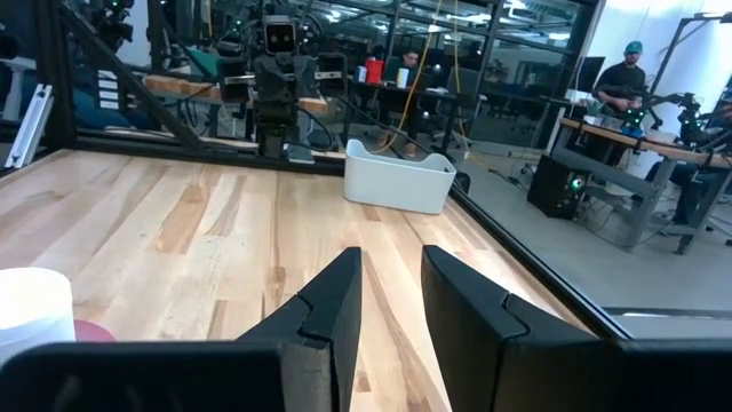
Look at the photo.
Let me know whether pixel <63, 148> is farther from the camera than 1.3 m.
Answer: Nope
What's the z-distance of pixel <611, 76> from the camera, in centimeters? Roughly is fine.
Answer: About 339 cm
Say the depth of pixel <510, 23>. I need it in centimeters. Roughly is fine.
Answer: About 430 cm
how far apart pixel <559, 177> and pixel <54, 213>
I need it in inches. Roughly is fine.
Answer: About 143 in
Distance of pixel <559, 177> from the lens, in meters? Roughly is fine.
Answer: About 3.38 m
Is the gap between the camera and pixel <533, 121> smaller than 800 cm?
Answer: Yep
